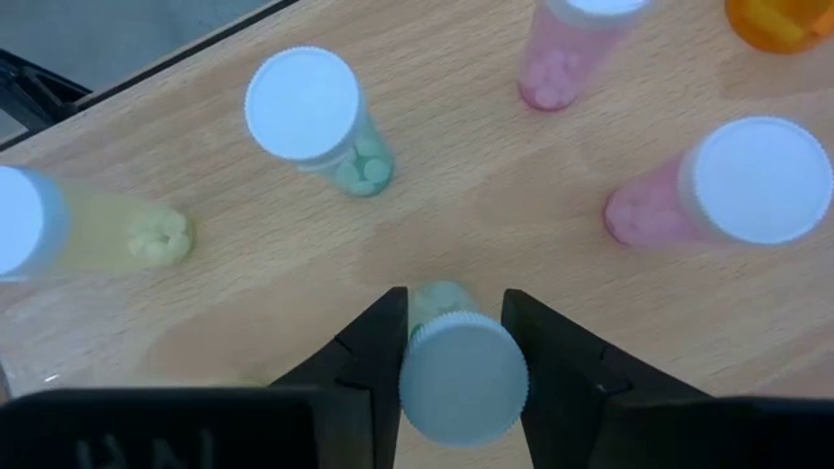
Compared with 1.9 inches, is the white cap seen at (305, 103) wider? No.
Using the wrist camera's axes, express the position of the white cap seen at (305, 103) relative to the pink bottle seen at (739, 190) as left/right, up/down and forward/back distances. 3.5 inches left / 0.8 inches up / 0.3 inches forward.
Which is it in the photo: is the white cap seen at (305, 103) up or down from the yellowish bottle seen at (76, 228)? Up.
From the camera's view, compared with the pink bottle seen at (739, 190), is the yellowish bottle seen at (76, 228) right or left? Left.
